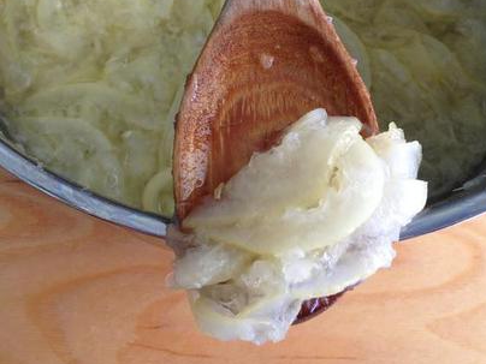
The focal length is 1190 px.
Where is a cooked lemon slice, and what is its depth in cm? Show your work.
Pixel: (318, 218)
Opposite edges: (212, 239), (383, 177)
Apparent size = sqrt((383 - 212)**2 + (239 - 177)**2) = 182 px
Physical size ~ 5.2 cm
Distance = focal length * physical size / apparent size = 1190 * 5.2 / 182 = 34.0 cm
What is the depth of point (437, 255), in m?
0.44
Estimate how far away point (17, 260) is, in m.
0.43
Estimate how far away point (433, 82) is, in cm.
44.9
